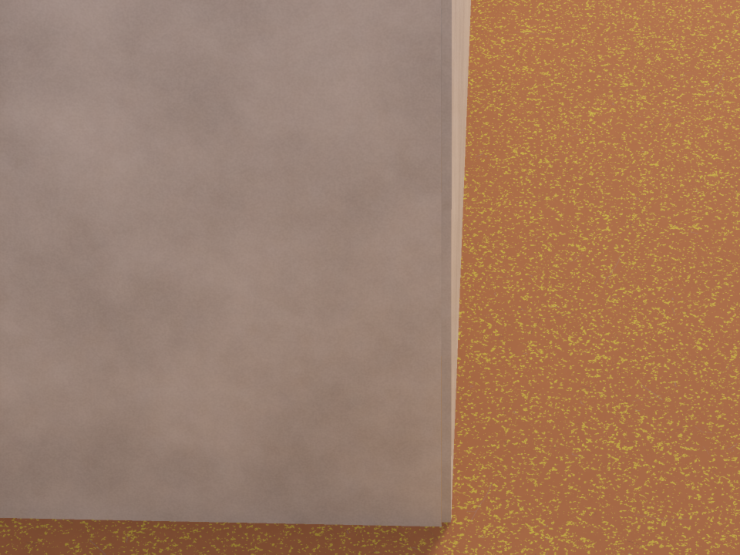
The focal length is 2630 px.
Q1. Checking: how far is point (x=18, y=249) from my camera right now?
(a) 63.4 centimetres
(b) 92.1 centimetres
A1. b

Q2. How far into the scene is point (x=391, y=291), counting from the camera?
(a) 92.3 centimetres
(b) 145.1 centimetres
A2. a

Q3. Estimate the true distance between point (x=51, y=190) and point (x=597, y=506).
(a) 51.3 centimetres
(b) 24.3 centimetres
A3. b

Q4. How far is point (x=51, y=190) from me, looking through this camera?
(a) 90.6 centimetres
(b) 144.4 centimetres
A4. a

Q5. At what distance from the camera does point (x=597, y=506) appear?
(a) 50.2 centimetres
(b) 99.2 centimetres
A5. b

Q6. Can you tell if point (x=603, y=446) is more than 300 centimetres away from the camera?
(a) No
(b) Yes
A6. a

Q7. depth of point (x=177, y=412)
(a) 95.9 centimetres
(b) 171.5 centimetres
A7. a

